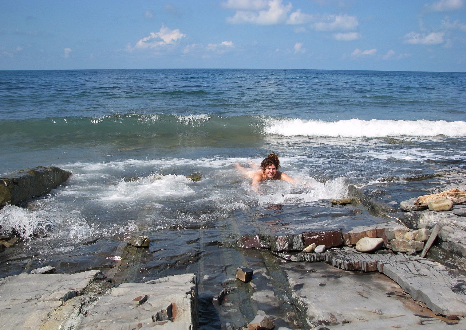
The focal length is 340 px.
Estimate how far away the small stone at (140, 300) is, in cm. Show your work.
Edges: (133, 302), (147, 295)
Physical size ≈ 10.7 cm
Size in the image = √((147 − 133)² + (302 − 295)²) = 16 px
Distance = focal length × physical size ÷ size in the image = 340 × 10.7 ÷ 16 = 227.4 cm
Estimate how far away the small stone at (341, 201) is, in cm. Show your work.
Edges: (331, 203), (351, 200)
Physical size ≈ 31.7 cm
Size in the image = √((351 − 331)² + (203 − 200)²) = 20 px
Distance = focal length × physical size ÷ size in the image = 340 × 31.7 ÷ 20 = 538.9 cm
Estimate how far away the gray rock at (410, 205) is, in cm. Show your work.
Edges: (399, 206), (417, 206)
Physical size ≈ 23.5 cm
Size in the image = 417 − 399 = 18 px
Distance = focal length × physical size ÷ size in the image = 340 × 23.5 ÷ 18 = 443.9 cm
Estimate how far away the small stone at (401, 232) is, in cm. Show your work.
Edges: (392, 231), (409, 231)
Physical size ≈ 17.5 cm
Size in the image = 409 − 392 = 17 px
Distance = focal length × physical size ÷ size in the image = 340 × 17.5 ÷ 17 = 350.0 cm
